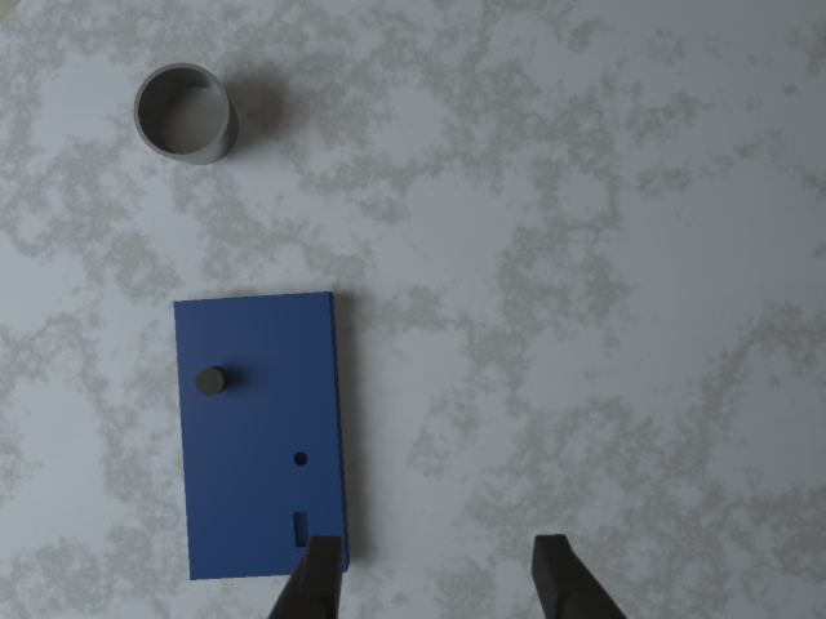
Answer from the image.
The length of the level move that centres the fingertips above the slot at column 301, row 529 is 2.8 inches.
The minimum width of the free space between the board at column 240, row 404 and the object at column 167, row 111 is 2.5 inches.
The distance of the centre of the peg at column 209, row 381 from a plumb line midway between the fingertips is 4.1 inches.
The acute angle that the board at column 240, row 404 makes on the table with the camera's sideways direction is 86 deg.
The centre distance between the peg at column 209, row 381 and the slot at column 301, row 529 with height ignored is 3.1 inches.
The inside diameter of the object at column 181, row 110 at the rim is 1.5 inches.
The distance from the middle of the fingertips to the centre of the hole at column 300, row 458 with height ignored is 2.4 inches.
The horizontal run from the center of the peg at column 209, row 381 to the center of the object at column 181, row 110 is 4.8 inches.
